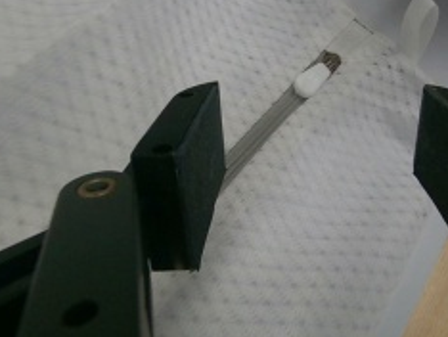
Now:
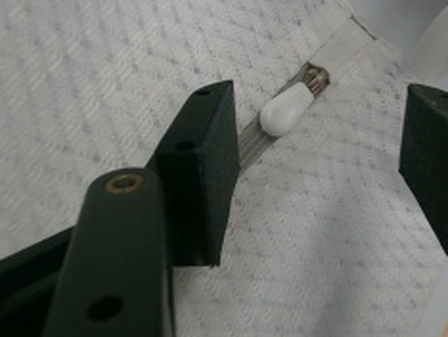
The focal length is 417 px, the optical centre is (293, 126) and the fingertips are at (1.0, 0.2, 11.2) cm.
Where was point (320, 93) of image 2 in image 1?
[335, 69]
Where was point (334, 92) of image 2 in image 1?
[344, 68]
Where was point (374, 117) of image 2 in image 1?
[373, 81]
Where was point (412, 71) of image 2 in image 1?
[402, 52]
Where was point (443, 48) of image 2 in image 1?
[416, 30]
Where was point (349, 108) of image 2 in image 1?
[356, 76]
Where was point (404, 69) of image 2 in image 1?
[396, 51]
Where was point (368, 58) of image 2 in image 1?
[368, 45]
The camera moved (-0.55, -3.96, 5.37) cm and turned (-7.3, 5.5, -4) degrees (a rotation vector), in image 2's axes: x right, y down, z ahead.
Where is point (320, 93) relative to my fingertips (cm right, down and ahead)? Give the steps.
In image 1: (335, 69)
Lens distortion: small
Without the rotation = (335, 69) rotated by (7.3, -5.5, 4) degrees = (301, 16)
Parallax in y = 16 − 93 = -77 px
Pixels from centre = 16 − 126 = -110 px
Depth = (focal length × move down − pixels from centre × move ahead) / parallax = (417 × (-3.96) − (-110) × 5.37) / (-77) = (-1651.32 − (-590.7)) / (-77) = -1060.62 / (-77) = 13.8 cm
Right of the camera = (x − centre x) × depth / focal length = (320 − 293) × 13.8 / 417 = 0.9 cm
Down from the camera = (y − centre y) × depth / focal length = (93 − 126) × 13.8 / 417 = -1.1 cm
Offset = (right, down, depth) − fingertips = (0.9, -1.1, 13.8) − (1.0, 0.2, 11.2) = (-0.1, -1.3, 2.6) cm
Between the fingers? no
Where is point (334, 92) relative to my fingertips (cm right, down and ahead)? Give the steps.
In image 1: (344, 68)
Lens distortion: small
Without the rotation = (344, 68) rotated by (7.3, -5.5, 4) degrees = (310, 16)
Parallax in y = 16 − 92 = -76 px
Pixels from centre = 16 − 126 = -110 px
Depth = (focal length × move down − pixels from centre × move ahead) / parallax = (417 × (-3.96) − (-110) × 5.37) / (-76) = (-1651.32 − (-590.7)) / (-76) = -1060.62 / (-76) = 14.0 cm
Right of the camera = (x − centre x) × depth / focal length = (334 − 293) × 14.0 / 417 = 1.4 cm
Down from the camera = (y − centre y) × depth / focal length = (92 − 126) × 14.0 / 417 = -1.1 cm
Offset = (right, down, depth) − fingertips = (1.4, -1.1, 14.0) − (1.0, 0.2, 11.2) = (0.4, -1.3, 2.8) cm
Between the fingers? no
